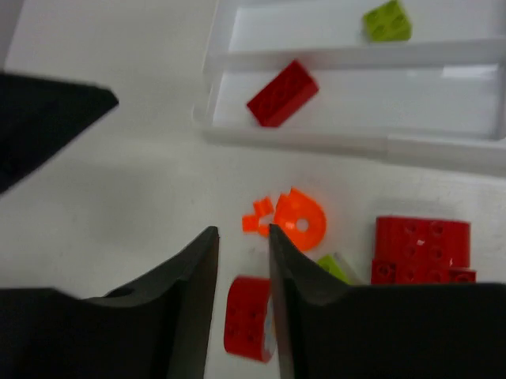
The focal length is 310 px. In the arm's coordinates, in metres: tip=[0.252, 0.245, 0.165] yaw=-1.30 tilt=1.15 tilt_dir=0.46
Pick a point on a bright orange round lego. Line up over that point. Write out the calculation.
Bright orange round lego: at (296, 207)
Where the gripper would land: (308, 246)
Offset right in the image ~ -0.009 m
Offset up in the image ~ 0.034 m
Image right, in the arm's axes = (cos(yaw), sin(yaw)) = (cos(-1.30), sin(-1.30)) = (0.267, -0.964)
Image up, in the arm's axes = (-sin(yaw), cos(yaw)) = (0.964, 0.267)
Move = offset right * image right + offset up * image up = -0.009 * (0.267, -0.964) + 0.034 * (0.964, 0.267) = (0.030, 0.018) m
Goal = tip + move = (0.252, 0.245) + (0.030, 0.018) = (0.282, 0.263) m
Length of the move = sqrt(0.030**2 + 0.018**2) = 0.035 m
Already lined up (within 0.02 m)? 0.035 >= 0.02, so no
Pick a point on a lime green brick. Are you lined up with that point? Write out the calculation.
Lime green brick: at (387, 24)
Where the gripper would land: (308, 246)
Offset right in the image ~ 0.081 m
Offset up in the image ~ 0.180 m
Image right, in the arm's axes = (cos(yaw), sin(yaw)) = (cos(-1.30), sin(-1.30)) = (0.267, -0.964)
Image up, in the arm's axes = (-sin(yaw), cos(yaw)) = (0.964, 0.267)
Move = offset right * image right + offset up * image up = 0.081 * (0.267, -0.964) + 0.180 * (0.964, 0.267) = (0.195, -0.030) m
Goal = tip + move = (0.252, 0.245) + (0.195, -0.030) = (0.447, 0.215) m
Length of the move = sqrt(0.195**2 + (-0.030)**2) = 0.197 m
Lined up (within 0.02 m)? 0.197 >= 0.02, so no
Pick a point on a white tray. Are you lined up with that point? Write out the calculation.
White tray: at (422, 98)
Where the gripper would land: (308, 246)
Offset right in the image ~ 0.101 m
Offset up in the image ~ 0.118 m
Image right, in the arm's axes = (cos(yaw), sin(yaw)) = (cos(-1.30), sin(-1.30)) = (0.267, -0.964)
Image up, in the arm's axes = (-sin(yaw), cos(yaw)) = (0.964, 0.267)
Move = offset right * image right + offset up * image up = 0.101 * (0.267, -0.964) + 0.118 * (0.964, 0.267) = (0.141, -0.066) m
Goal = tip + move = (0.252, 0.245) + (0.141, -0.066) = (0.393, 0.179) m
Length of the move = sqrt(0.141**2 + (-0.066)**2) = 0.156 m
Lined up (within 0.02 m)? 0.156 >= 0.02, so no
